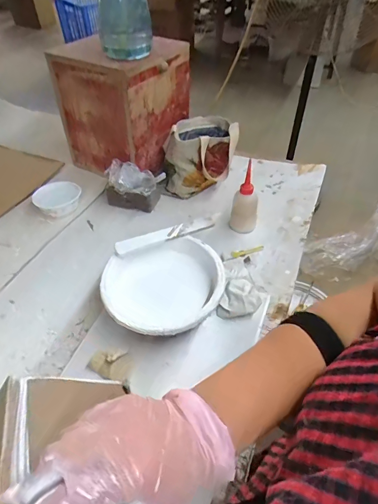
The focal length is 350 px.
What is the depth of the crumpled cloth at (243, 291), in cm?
68.1
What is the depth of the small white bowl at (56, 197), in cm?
88.3
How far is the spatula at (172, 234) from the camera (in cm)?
70.7
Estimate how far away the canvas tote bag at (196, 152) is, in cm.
94.2
